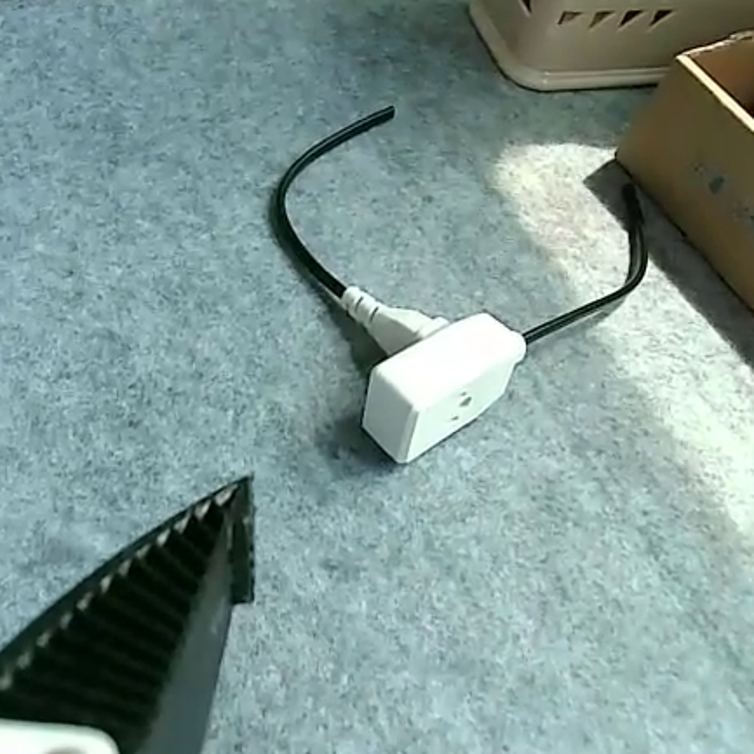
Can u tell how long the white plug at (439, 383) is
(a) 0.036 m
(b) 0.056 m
b
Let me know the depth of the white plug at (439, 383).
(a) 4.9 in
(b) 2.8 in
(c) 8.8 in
c
